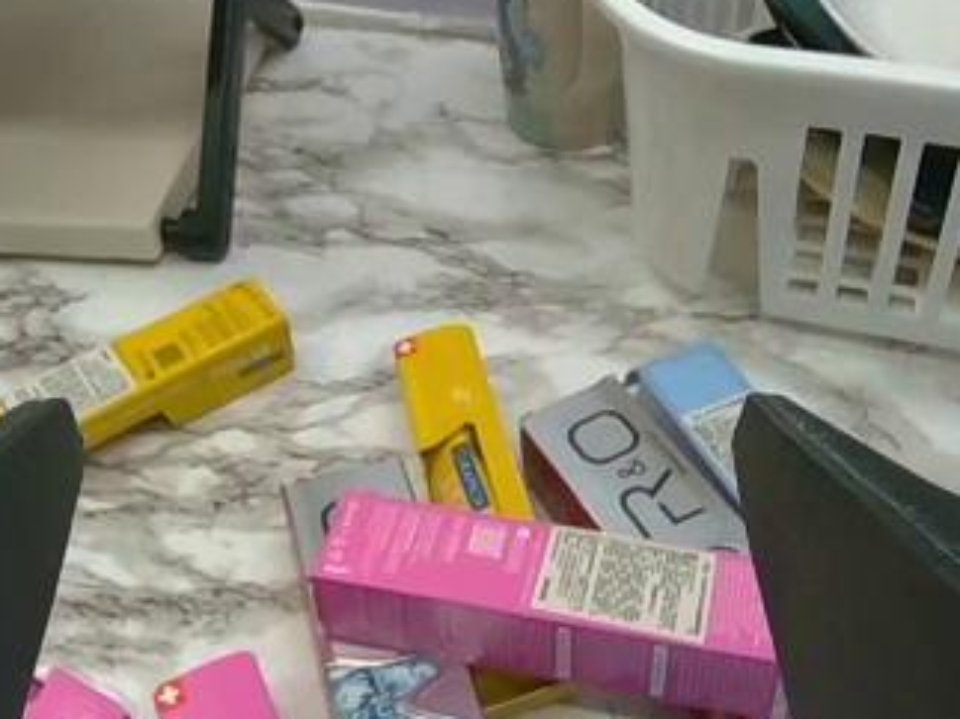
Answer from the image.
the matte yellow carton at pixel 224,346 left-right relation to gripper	Left.
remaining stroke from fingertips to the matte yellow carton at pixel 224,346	22.9 cm.
